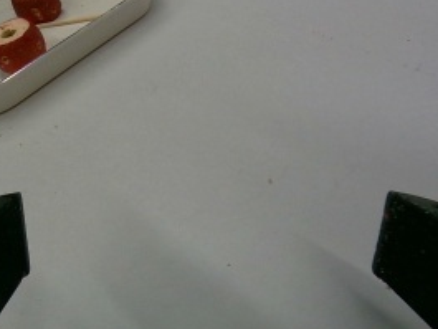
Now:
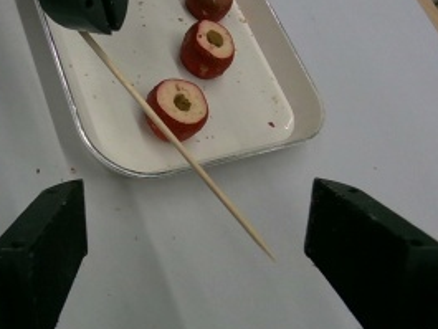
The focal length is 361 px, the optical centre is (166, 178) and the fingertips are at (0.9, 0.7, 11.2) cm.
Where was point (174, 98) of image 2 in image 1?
[1, 35]
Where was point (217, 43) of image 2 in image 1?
out of view
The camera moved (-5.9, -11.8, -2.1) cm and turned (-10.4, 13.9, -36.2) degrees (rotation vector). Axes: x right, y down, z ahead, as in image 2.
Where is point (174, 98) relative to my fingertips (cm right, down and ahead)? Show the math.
Match in image 1: (1, 35)
Lens distortion: small
Corrected for the turn = (1, 35) rotated by (10.4, -13.9, 36.2) degrees = (36, -192)
Disparity in y = -192 - 98 = -290 px
Pixels from centre = -192 - 178 = -370 px
Depth = (focal length * move down - pixels from centre * move ahead) / disparity = (361 * (-11.8) - (-370) * (-2.1)) / (-290) = (-4259.8 - 777) / (-290) = -5036.8 / (-290) = 17.4 cm
Right of the camera = (x - centre x) * depth / focal length = (174 - 166) * 17.4 / 361 = 0.4 cm
Down from the camera = (y - centre y) * depth / focal length = (98 - 178) * 17.4 / 361 = -3.9 cm
From the fingertips = (right, down, depth) - fingertips = (0.4, -3.9, 17.4) - (0.9, 0.7, 11.2) = (-0.5, -4.6, 6.2) cm
If I closed now, would that point be between the fingertips? no
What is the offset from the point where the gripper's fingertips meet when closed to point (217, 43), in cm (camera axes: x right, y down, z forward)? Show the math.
Match in image 1: out of view, so can't triangulate
Estimated depth: about 20.4 cm
Right of the camera = (x - centre x) * depth / focal length = (217 - 166) * 20.4 / 361 = 2.9 cm
Down from the camera = (y - centre y) * depth / focal length = (43 - 178) * 20.4 / 361 = -7.6 cm
From the fingertips = (right, down, depth) - fingertips = (2.9, -7.6, 20.4) - (0.9, 0.7, 11.2) = (2.0, -8.3, 9.2) cm
If I closed now, would that point be between the fingertips? no
